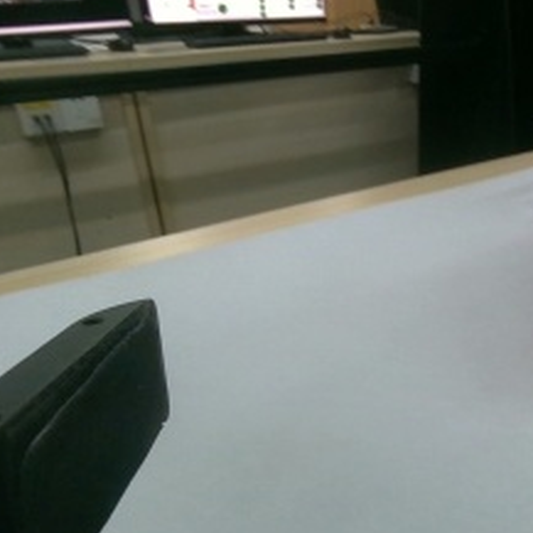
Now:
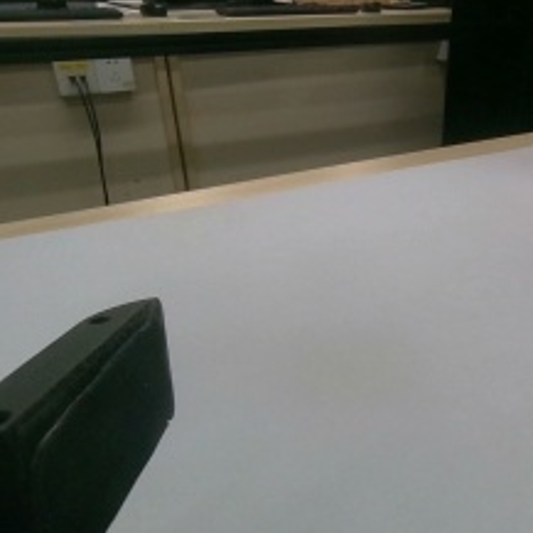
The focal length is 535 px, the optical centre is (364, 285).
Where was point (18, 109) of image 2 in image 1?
out of view
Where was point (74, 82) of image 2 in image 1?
[39, 121]
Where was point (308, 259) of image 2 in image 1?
[252, 321]
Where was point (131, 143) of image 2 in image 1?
[100, 180]
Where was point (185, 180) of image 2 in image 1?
[160, 219]
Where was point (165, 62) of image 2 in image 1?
[133, 97]
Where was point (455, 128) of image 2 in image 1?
[432, 151]
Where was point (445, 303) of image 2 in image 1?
[397, 370]
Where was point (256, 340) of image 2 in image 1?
[183, 428]
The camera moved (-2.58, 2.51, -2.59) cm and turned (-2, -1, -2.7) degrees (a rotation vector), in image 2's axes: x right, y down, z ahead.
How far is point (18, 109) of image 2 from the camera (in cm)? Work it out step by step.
Same point in image 1: out of view, so can't triangulate
Estimated depth ≈ 120.5 cm
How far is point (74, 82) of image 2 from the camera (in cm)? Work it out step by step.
Same point in image 1: (39, 121)
Lens distortion: small
Corrected for the turn = (39, 121) rotated by (2, 1, 2.7) degrees = (56, 87)
Disparity in x = 56 - 74 = -18 px
Pixels from centre = 56 - 364 = -308 px
Depth = (focal length · move right - pixels from centre · move ahead) / disparity = (535 · (-2.58) - (-308) · (-2.59)) / (-18) = (-1380.3 - 797.72) / (-18) = -2178.02 / (-18) = 121.0 cm
